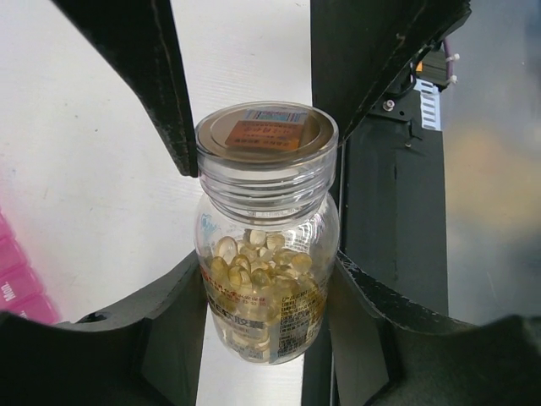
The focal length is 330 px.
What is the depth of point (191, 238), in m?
0.332
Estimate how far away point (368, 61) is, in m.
0.074
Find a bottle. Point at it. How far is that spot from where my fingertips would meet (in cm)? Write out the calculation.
Where the fingertips would meet: at (268, 246), depth ≈ 14.9 cm
Bottle: at (267, 224), depth ≈ 9.9 cm
Forward = object depth − fingertip depth = 9.9 − 14.9 = -5.0 cm
Right of the fingertips ≈ 0.0 cm
Down from the fingertips ≈ -1.2 cm
Straight-line distance = √(forward² + right² + down²) = √((-5.0)² + 0.0² + (-1.2)²) = 5.1 cm
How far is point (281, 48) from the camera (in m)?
0.404
